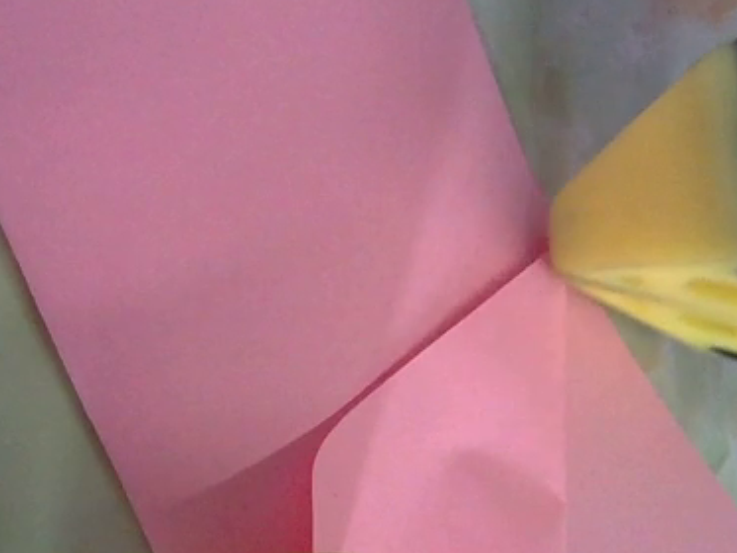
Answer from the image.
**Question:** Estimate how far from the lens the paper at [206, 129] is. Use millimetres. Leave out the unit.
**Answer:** 111

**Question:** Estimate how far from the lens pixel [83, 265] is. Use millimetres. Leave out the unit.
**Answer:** 94

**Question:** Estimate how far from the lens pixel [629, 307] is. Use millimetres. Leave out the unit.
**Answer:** 141

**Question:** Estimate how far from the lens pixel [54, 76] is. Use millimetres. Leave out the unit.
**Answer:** 99

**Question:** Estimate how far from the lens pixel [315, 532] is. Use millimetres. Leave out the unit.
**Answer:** 102

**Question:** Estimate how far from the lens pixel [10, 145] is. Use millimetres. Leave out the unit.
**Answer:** 93

